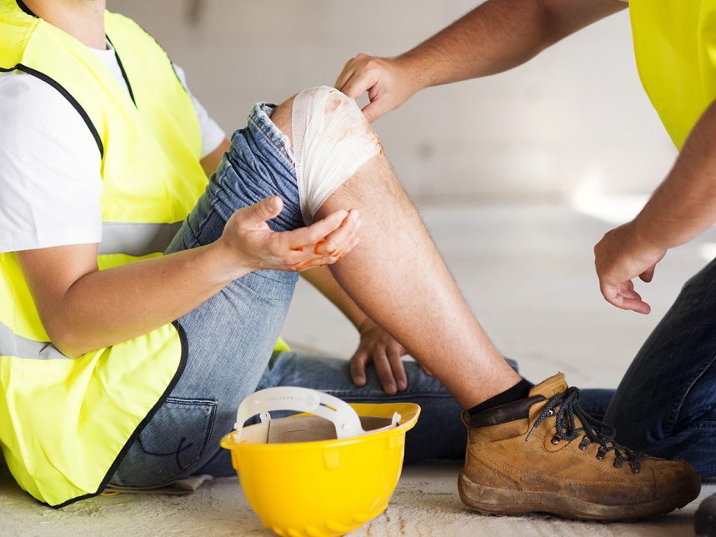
Question: From this vantage point, how far off is the brown leather work boot located at (564, 464), in centimetres? Round it. Just the number.
Answer: 174

Question: Figure out the length of the brown leather work boot located at (564, 464). Answer in centimetres. Round it. Just the number.
Answer: 29

